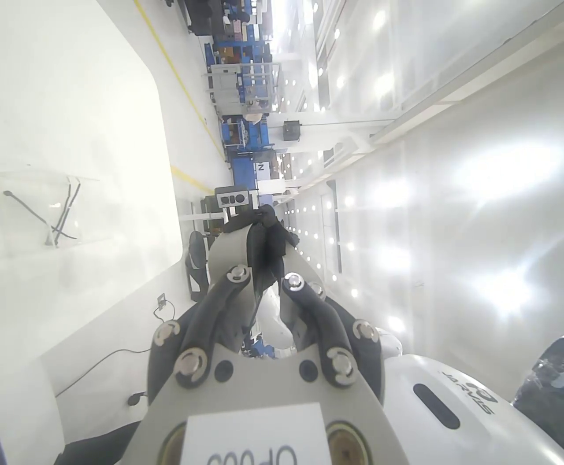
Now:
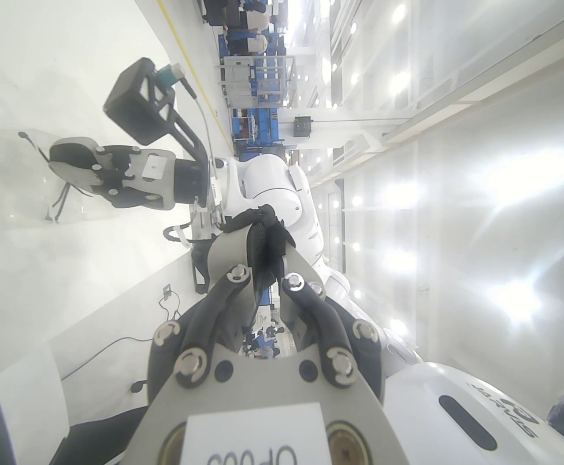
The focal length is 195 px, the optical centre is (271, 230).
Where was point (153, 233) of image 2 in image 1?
[143, 245]
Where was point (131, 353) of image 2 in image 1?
[126, 365]
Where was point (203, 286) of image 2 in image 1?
[198, 293]
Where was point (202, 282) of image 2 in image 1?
[197, 289]
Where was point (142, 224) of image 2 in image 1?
[132, 238]
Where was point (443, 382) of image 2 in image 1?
[417, 371]
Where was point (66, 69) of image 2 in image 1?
[53, 100]
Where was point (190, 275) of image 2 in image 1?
[184, 283]
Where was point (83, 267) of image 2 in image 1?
[75, 283]
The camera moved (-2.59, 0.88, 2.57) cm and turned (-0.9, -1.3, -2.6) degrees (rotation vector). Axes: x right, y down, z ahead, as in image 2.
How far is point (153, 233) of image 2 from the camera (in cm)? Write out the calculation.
Same point in image 1: (143, 245)
Lens distortion: small
With the camera's turn undone = (143, 245) rotated by (0.9, 1.3, 2.6) degrees = (149, 236)
Disparity in x = 149 - 153 = -4 px, too small to triangulate
Depth by eye ≈ 45.5 cm
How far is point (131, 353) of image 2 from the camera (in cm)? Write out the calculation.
Same point in image 1: (126, 365)
Lens distortion: small
With the camera's turn undone = (126, 365) rotated by (0.9, 1.3, 2.6) degrees = (128, 352)
Disparity in x = 128 - 131 = -3 px, too small to triangulate
Depth by eye ≈ 127.0 cm
